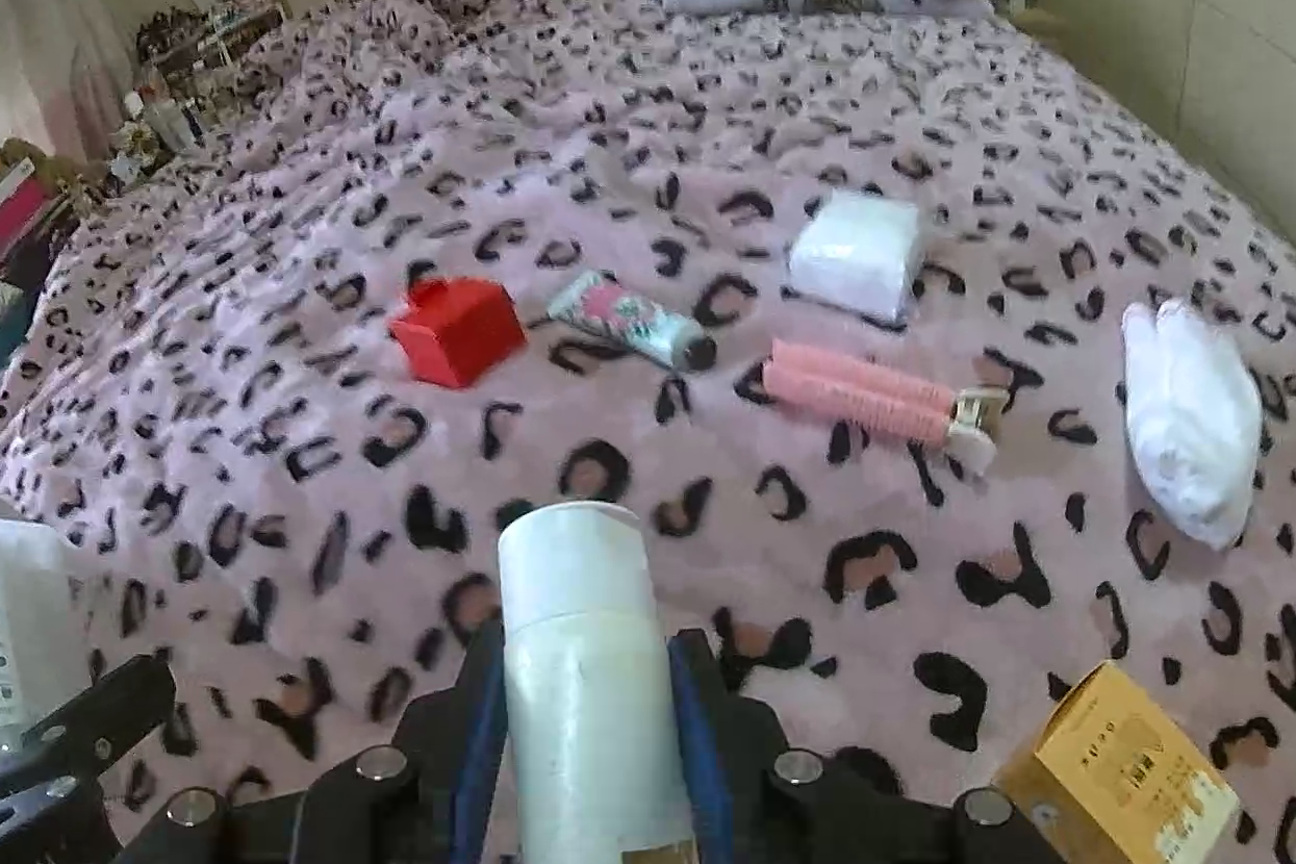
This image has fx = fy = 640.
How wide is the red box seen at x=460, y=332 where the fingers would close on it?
About 66 millimeters.

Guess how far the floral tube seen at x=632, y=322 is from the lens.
I'd estimate 317 millimeters.

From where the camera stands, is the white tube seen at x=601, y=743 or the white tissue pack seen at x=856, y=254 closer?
The white tube is closest.

